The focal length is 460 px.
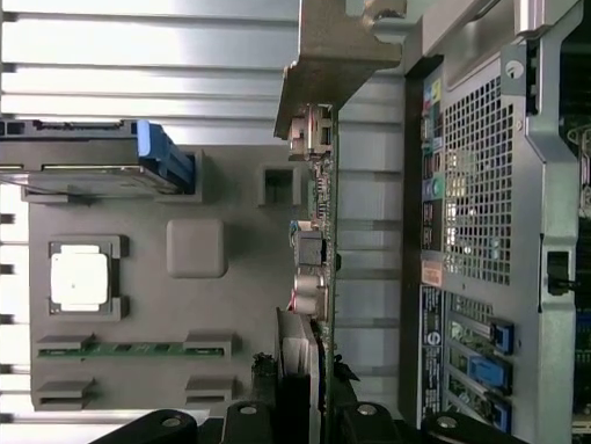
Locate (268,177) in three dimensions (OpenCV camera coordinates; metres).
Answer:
(-0.020, -0.031, 0.329)

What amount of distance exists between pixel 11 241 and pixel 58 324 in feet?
0.255

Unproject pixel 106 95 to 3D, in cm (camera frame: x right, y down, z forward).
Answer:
(-15.1, -10.1, 36.0)

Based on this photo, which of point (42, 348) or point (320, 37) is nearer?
point (320, 37)

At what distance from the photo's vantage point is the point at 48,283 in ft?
1.124

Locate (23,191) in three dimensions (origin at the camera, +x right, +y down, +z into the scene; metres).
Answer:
(-0.187, -0.021, 0.306)

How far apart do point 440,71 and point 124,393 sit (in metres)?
0.338

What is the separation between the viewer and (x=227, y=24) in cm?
36.7

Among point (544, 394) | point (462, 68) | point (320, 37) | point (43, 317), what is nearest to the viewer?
point (320, 37)

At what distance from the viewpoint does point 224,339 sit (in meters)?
0.341

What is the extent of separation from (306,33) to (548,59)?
17.1 cm

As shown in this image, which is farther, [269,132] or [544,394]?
[269,132]

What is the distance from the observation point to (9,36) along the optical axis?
14.03 inches

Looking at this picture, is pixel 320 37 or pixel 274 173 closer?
pixel 320 37

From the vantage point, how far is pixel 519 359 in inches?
8.66

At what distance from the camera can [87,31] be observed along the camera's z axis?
1.181ft

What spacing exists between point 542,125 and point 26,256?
0.365 m

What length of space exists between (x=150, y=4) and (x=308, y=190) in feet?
0.643

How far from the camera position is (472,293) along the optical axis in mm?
273

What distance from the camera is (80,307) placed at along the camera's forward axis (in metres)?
0.335

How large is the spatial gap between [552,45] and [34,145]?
24.8 cm

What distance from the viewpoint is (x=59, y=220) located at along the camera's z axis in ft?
1.135

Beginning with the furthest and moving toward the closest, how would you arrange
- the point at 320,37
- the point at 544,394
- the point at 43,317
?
the point at 43,317 → the point at 544,394 → the point at 320,37
